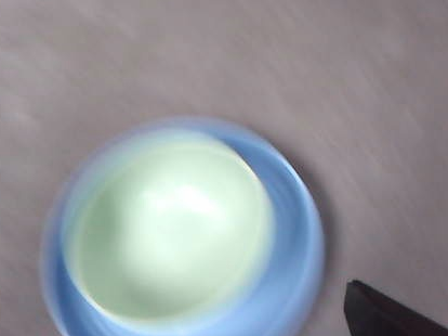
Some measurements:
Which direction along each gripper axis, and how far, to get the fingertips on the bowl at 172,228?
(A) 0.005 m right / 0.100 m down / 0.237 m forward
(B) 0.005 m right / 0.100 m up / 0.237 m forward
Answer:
(A)
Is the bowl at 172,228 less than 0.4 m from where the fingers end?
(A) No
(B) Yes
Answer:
(B)
